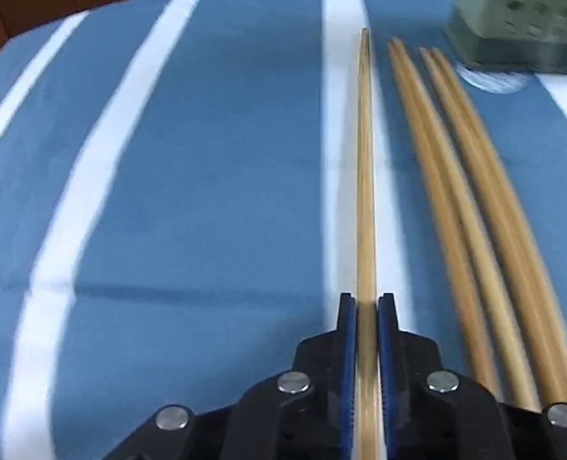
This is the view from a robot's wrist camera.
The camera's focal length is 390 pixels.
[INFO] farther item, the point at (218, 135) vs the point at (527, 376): The point at (218, 135)
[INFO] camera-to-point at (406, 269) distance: 0.14 m
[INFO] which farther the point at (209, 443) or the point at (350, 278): The point at (350, 278)
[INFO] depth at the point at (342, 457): 0.06 m
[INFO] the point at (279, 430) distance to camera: 0.07 m
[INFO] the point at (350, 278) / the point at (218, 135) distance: 0.10 m
